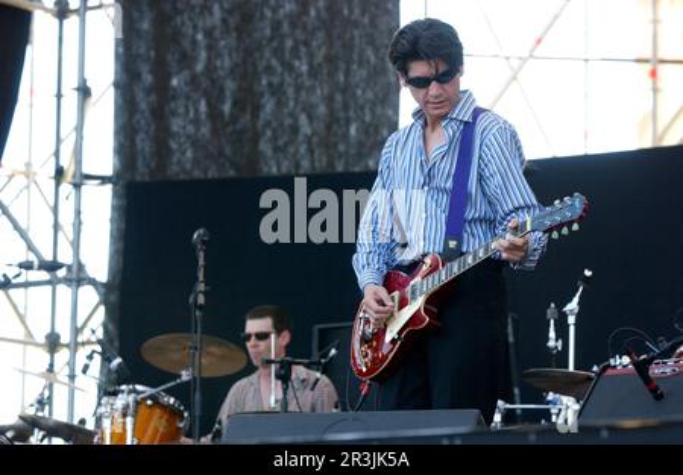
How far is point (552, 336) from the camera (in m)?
14.94
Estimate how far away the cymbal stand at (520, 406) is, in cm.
1341.4
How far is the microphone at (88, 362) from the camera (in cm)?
1557.4
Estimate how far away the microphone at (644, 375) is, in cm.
677.3
